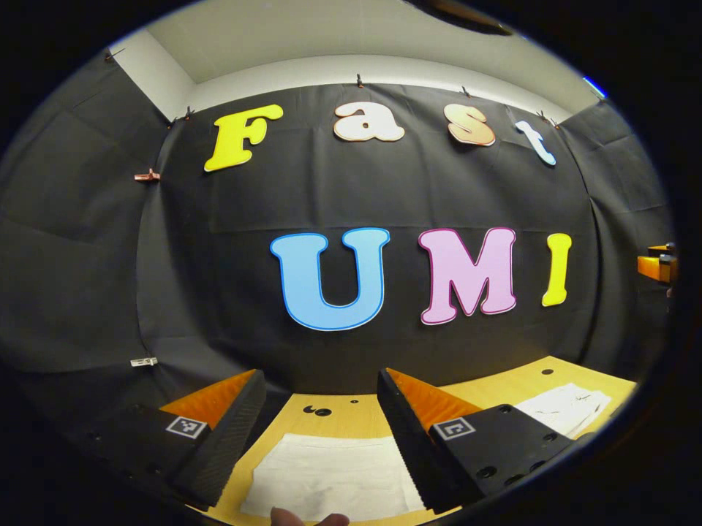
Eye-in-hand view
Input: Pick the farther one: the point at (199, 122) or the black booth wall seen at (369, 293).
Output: The point at (199, 122), it's more distant.
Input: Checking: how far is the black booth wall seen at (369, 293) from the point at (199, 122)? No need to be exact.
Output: Close to 1156mm.
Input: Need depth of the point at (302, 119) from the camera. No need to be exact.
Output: Estimated at 720mm.
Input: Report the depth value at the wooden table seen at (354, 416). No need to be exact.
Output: Estimated at 610mm.
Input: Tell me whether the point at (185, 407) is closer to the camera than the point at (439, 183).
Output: yes
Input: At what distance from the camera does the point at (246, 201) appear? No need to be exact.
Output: Looks like 693mm.
